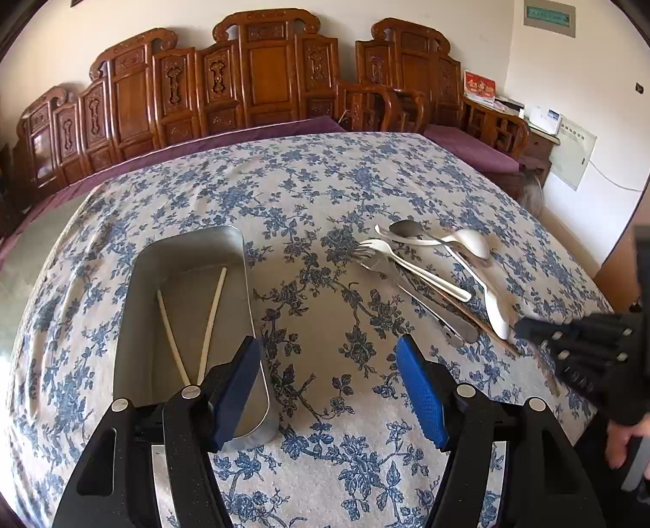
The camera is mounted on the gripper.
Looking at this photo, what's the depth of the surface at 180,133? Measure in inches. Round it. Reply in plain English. Relative to the camera, the surface at 180,133 sits at a depth of 40 in.
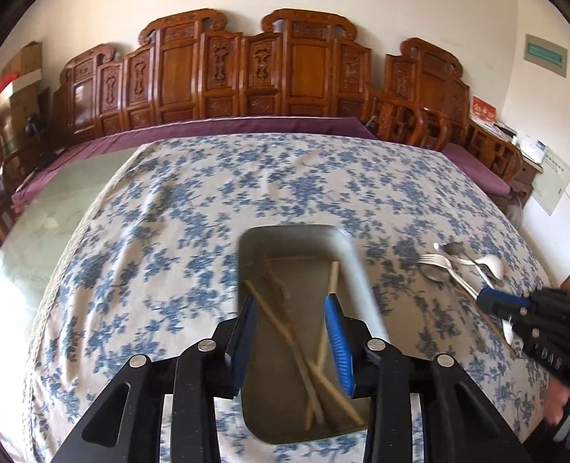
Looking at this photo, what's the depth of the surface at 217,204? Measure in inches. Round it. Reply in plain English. Relative to the camera, the surface at 217,204 sits at a depth of 14 in.
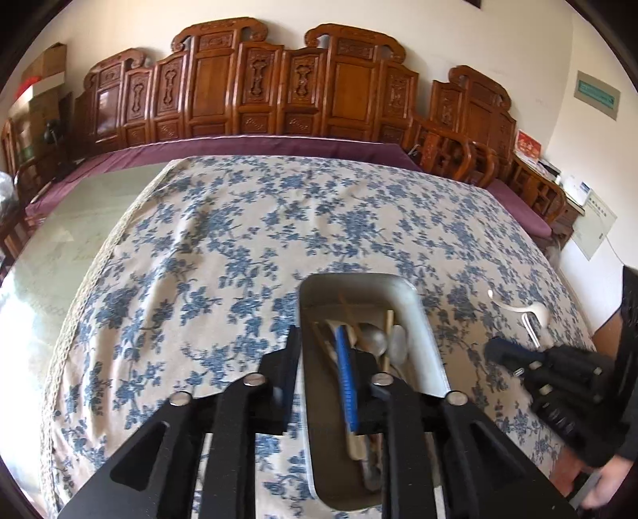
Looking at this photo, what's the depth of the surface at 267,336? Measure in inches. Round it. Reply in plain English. Relative to the camera, the surface at 267,336 sits at a depth of 10 in.
